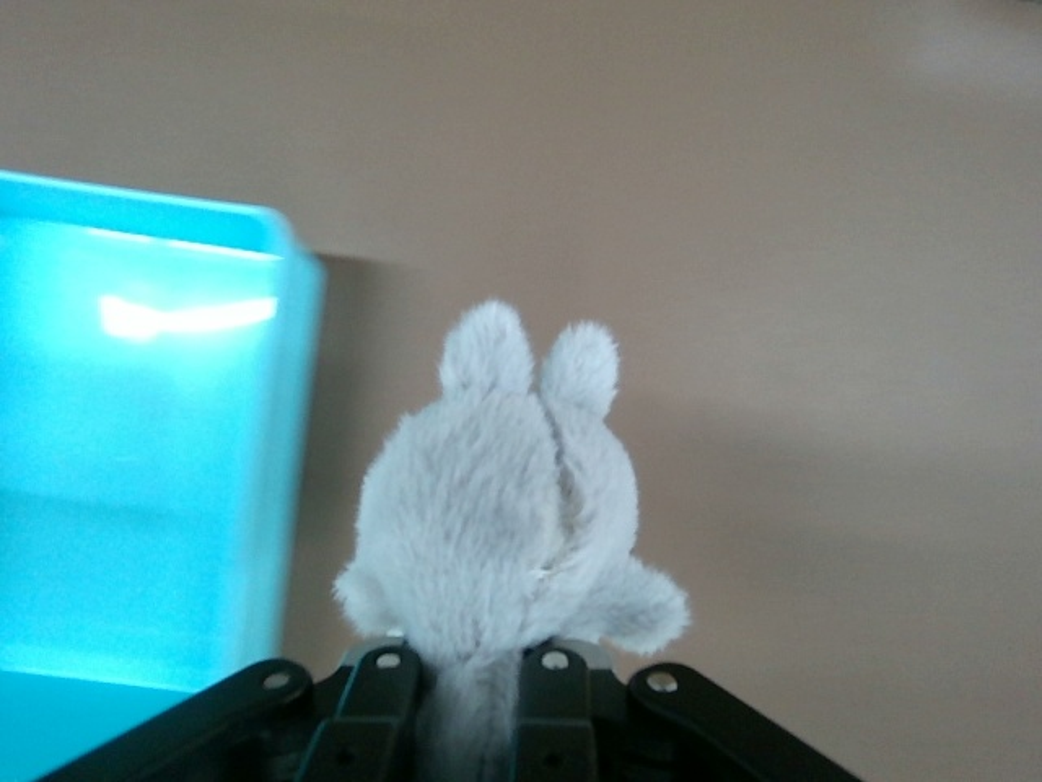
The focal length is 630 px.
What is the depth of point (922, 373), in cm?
42.9
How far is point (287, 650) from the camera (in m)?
0.426
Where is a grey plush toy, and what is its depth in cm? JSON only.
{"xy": [513, 522], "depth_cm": 12.6}
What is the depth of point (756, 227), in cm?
42.0
